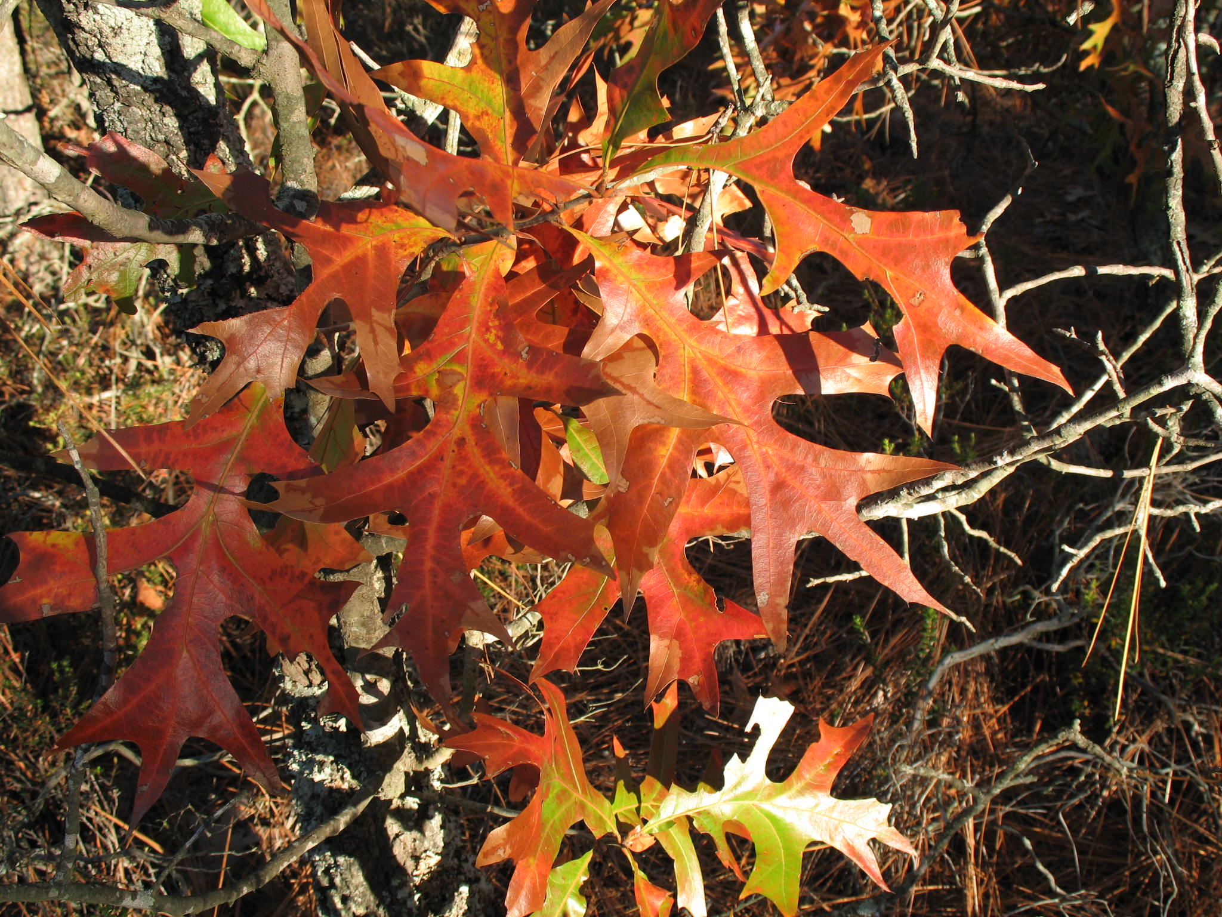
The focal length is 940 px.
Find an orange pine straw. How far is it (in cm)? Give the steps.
Position in the image: (1138, 576)
Edge pixels: (1113, 720), (1160, 437)
Size in the image = √((1160 - 1113)² + (720 - 437)²) = 287 px
Real size ≈ 12.9 cm
Distance = focal length × real size / size in the image = 940 × 12.9 / 287 = 42.3 cm
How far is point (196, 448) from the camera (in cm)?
34.5
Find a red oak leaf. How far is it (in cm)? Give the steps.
Position in the image: (459, 468)
Edge pixels: (425, 685), (510, 252)
Size in the image = √((510 - 425)² + (685 - 252)²) = 441 px
Real size ≈ 14.6 cm
Distance = focal length × real size / size in the image = 940 × 14.6 / 441 = 31.1 cm
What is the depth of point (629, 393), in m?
0.310
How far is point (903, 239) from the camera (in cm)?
31.9
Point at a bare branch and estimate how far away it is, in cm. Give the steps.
Position in the image: (1085, 274)
Edge pixels: (1002, 291), (1169, 268)
Size in the image = √((1169 - 1002)² + (291 - 268)²) = 169 px
Real size ≈ 7.5 cm
Distance = focal length × real size / size in the image = 940 × 7.5 / 169 = 41.7 cm
